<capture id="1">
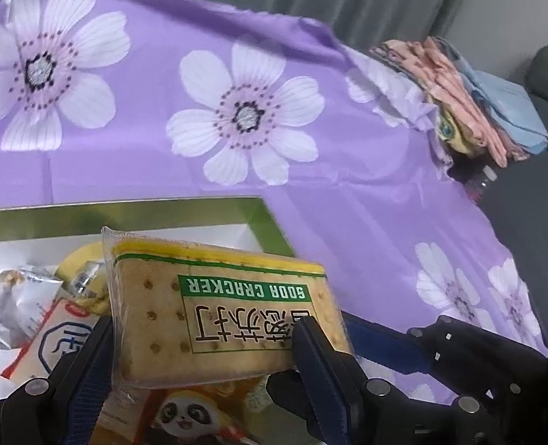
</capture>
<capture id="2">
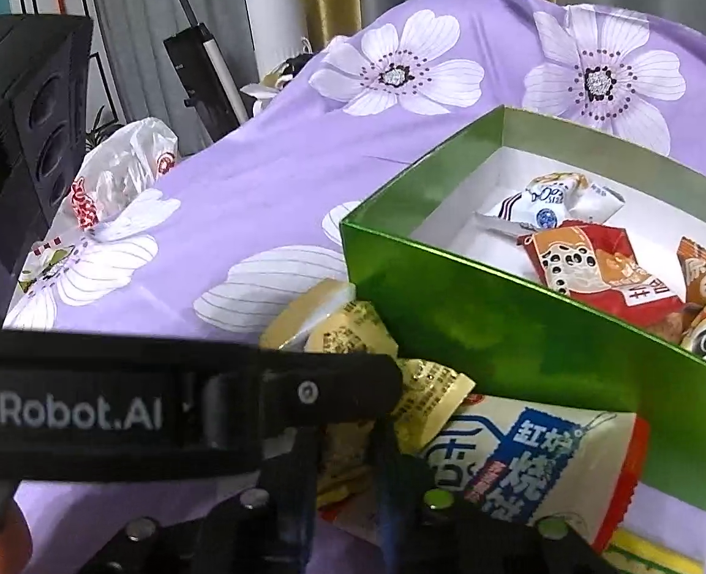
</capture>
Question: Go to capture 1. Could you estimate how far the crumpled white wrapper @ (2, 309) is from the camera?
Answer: 14.9 cm.

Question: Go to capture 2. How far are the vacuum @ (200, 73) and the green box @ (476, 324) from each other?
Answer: 129.0 cm.

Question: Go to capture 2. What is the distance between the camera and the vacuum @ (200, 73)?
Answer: 103.2 cm.

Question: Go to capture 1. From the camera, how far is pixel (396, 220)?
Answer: 52.7 cm.

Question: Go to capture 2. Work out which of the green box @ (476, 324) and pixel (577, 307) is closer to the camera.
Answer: Pixel (577, 307).

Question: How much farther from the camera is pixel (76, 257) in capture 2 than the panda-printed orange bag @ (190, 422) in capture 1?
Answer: 10.1 cm.

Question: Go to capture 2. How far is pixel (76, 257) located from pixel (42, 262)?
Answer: 49.3 cm.

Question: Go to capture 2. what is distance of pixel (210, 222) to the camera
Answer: 27.5 cm.

